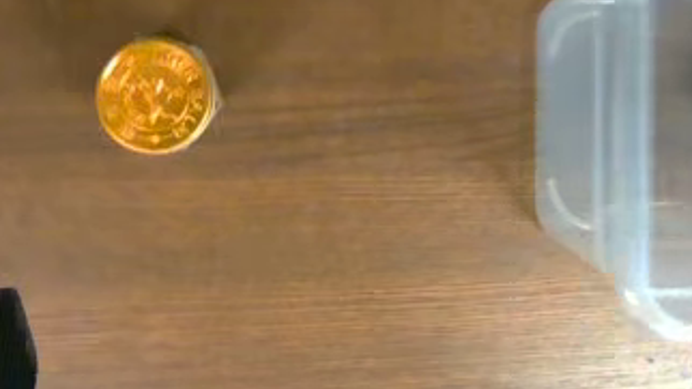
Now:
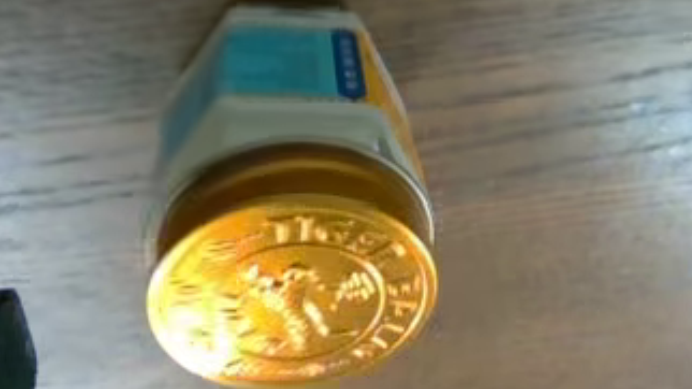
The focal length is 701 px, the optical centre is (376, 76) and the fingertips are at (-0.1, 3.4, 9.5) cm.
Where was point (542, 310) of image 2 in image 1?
[306, 274]
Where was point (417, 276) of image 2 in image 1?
[201, 83]
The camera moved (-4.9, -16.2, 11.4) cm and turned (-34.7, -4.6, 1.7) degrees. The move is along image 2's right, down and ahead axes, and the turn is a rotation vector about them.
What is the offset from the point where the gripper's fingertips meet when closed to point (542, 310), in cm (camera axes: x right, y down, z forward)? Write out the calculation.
Same point in image 1: (306, 274)
Lens distortion: small
Corrected for the turn = (306, 274) rotated by (34.7, 4.6, -1.7) degrees = (363, -163)
Disparity in y = -163 - 310 = -473 px
Pixels from centre = -163 - 76 = -239 px
Depth = (focal length * move down - pixels from centre * move ahead) / disparity = (701 * (-16.2) - (-239) * 11.4) / (-473) = (-11356.2 - (-2724.6)) / (-473) = -8631.6 / (-473) = 18.2 cm
Right of the camera = (x - centre x) * depth / focal length = (542 - 376) * 18.2 / 701 = 4.3 cm
Down from the camera = (y - centre y) * depth / focal length = (310 - 76) * 18.2 / 701 = 6.1 cm
Offset = (right, down, depth) - fingertips = (4.3, 6.1, 18.2) - (-0.1, 3.4, 9.5) = (4.4, 2.7, 8.7) cm
If I closed now, would that point be between the fingertips? no
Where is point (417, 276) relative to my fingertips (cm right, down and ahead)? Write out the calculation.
Same point in image 1: (201, 83)
Lens distortion: small
Corrected for the turn = (201, 83) rotated by (34.7, 4.6, -1.7) degrees = (226, -389)
Disparity in y = -389 - 276 = -665 px
Pixels from centre = -389 - 76 = -465 px
Depth = (focal length * move down - pixels from centre * move ahead) / disparity = (701 * (-16.2) - (-465) * 11.4) / (-665) = (-11356.2 - (-5301)) / (-665) = -6055.2 / (-665) = 9.1 cm
Right of the camera = (x - centre x) * depth / focal length = (417 - 376) * 9.1 / 701 = 0.5 cm
Down from the camera = (y - centre y) * depth / focal length = (276 - 76) * 9.1 / 701 = 2.6 cm
Offset = (right, down, depth) - fingertips = (0.5, 2.6, 9.1) - (-0.1, 3.4, 9.5) = (0.6, -0.8, -0.4) cm
If I closed now, would that point be between the fingertips? yes
